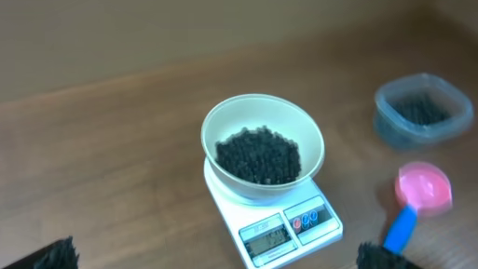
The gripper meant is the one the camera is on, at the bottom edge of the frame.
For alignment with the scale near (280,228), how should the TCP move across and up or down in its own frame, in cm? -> Right 7.9 centimetres, then down 21.0 centimetres.
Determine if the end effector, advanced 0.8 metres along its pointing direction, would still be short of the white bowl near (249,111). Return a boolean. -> False
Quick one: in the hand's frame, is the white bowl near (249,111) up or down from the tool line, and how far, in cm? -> Down 8.2 centimetres.
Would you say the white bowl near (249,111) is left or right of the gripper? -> Right.
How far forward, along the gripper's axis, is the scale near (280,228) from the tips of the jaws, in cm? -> 25.9 centimetres.
